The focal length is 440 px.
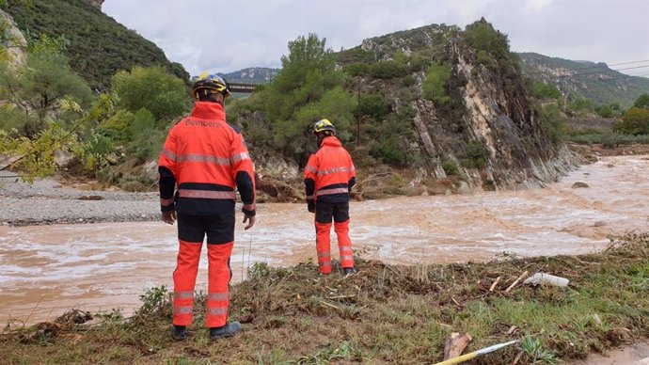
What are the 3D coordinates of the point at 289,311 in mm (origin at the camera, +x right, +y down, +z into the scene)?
(-320, 1174, 3996)

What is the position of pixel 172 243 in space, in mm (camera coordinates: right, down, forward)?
(-3576, 1428, 10359)

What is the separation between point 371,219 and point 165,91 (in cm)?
2346

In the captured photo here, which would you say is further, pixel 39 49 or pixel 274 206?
pixel 274 206

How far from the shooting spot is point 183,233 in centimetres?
354

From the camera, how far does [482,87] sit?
3069 cm

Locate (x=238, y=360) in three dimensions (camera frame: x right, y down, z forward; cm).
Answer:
(-57, 119, 293)

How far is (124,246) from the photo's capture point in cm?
989

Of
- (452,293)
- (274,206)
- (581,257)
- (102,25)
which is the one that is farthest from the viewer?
(102,25)

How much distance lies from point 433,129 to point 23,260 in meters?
24.7

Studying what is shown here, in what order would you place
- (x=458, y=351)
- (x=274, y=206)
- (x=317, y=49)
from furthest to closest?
(x=317, y=49) > (x=274, y=206) > (x=458, y=351)

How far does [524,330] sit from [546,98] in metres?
77.8

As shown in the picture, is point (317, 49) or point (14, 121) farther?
point (317, 49)

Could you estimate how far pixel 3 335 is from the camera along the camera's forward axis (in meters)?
3.47

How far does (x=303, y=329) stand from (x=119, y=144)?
26578 millimetres

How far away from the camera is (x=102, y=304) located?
5.72 m

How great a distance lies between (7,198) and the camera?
16062mm

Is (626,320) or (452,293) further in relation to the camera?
(452,293)

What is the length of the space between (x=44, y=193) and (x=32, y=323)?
15236 millimetres

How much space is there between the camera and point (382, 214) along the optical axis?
16.4m

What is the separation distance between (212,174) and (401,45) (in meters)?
73.1

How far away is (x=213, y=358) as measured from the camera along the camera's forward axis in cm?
301

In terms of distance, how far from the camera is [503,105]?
102 feet
